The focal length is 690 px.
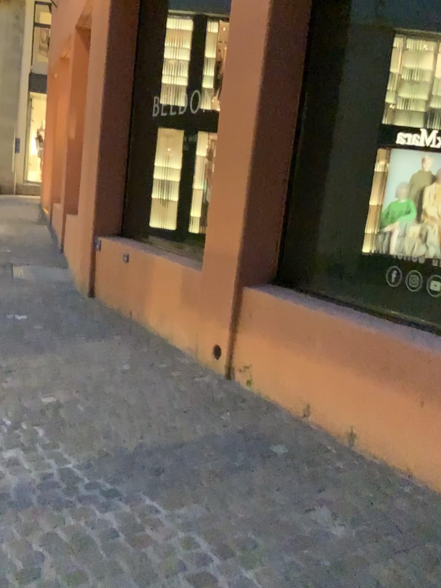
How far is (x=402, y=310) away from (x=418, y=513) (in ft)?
3.80

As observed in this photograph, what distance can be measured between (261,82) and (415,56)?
1.10 metres

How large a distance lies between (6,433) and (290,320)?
1735mm

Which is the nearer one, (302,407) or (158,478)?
(158,478)

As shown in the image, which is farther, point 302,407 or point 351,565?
point 302,407

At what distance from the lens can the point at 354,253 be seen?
4070mm

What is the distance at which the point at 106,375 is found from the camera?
14.8ft

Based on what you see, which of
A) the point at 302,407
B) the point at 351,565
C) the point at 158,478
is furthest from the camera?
the point at 302,407

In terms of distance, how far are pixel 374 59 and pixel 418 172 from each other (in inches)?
30.3

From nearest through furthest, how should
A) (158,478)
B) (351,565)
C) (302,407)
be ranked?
(351,565)
(158,478)
(302,407)

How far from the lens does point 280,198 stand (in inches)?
182

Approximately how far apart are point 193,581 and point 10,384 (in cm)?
230

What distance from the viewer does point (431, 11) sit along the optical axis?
140 inches

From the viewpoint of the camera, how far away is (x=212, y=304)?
4.82m

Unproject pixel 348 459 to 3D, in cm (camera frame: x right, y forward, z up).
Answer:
(62, 338, -81)

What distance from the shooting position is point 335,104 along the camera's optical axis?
4.25 metres

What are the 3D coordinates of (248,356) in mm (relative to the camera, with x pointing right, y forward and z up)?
(182, 4509, -407)

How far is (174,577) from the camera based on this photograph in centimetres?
229

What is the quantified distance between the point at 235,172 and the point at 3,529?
9.06 feet

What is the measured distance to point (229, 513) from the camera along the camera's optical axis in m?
2.77

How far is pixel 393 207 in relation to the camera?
12.5 feet

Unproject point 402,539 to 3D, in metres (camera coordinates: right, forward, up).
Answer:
(0.70, 2.65, -0.94)
